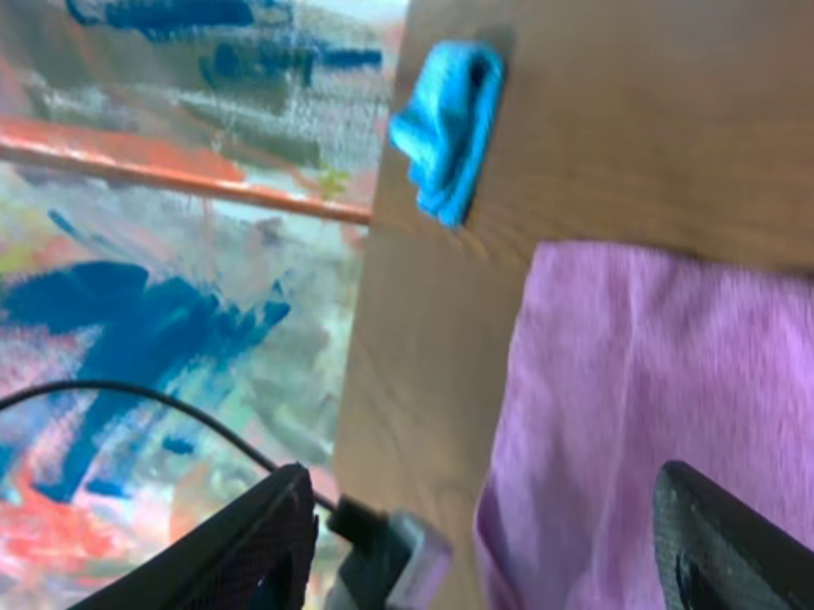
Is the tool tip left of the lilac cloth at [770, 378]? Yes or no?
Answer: yes
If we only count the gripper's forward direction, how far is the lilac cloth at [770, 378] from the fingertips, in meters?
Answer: ~0.099 m
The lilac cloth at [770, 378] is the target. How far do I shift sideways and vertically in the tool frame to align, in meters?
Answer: right: 0.107 m and down: 0.037 m
